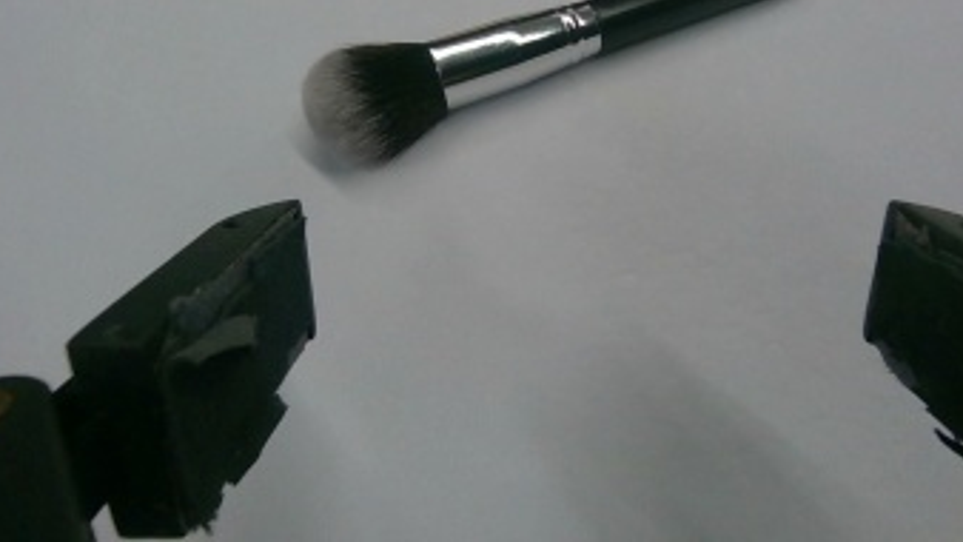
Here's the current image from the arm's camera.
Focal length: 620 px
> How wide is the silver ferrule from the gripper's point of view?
0.7 in
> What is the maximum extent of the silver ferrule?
2.0 in
